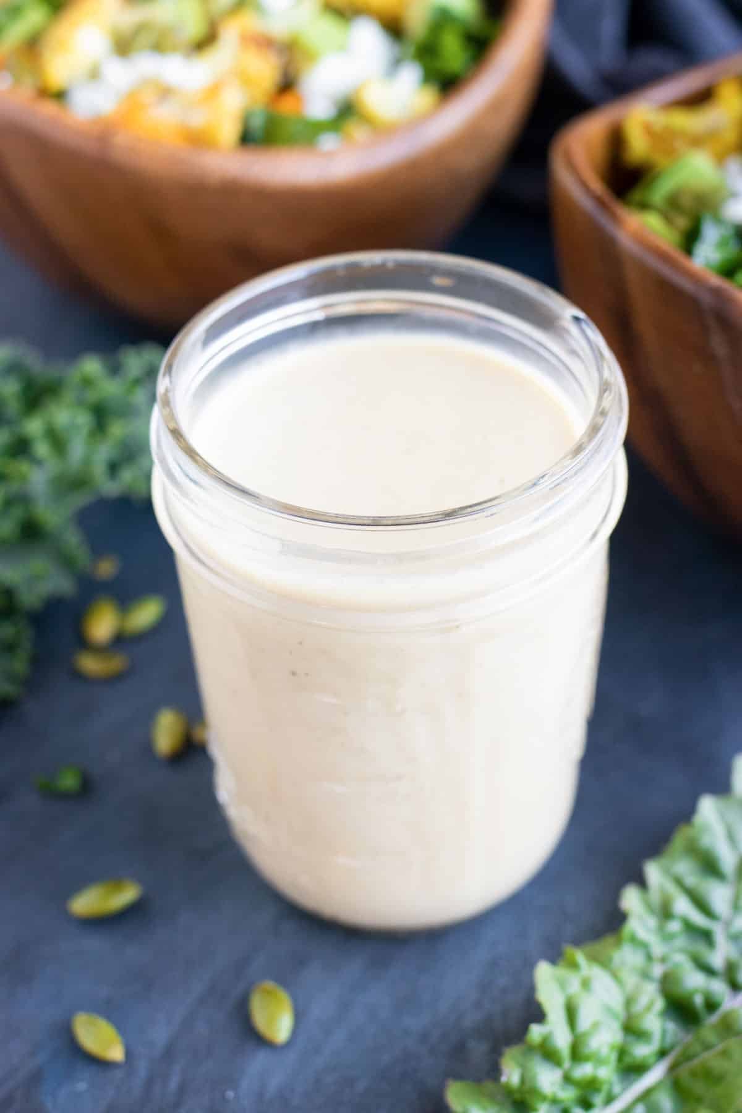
Given the glass mason jar and the pumpkin seed at x=105, y=898, the farther one from the lens is the pumpkin seed.
In the depth comparison of the spot at pixel x=49, y=326 and the spot at pixel x=512, y=607, the closer one is the spot at pixel x=512, y=607.
The 3D distance between the pumpkin seed at x=105, y=898 and the glass mason jar at x=397, y=613 comes to 0.091 metres.
Of the spot at pixel x=141, y=841 and the spot at pixel x=281, y=68, the camera is closer to the spot at pixel x=141, y=841.
The vector from the spot at pixel x=512, y=607 to the spot at pixel x=141, y=841 has a length of 0.098 metres.
The 3D distance between the spot at pixel x=281, y=68 and the spot at pixel x=49, y=326 comes to 0.084 metres.
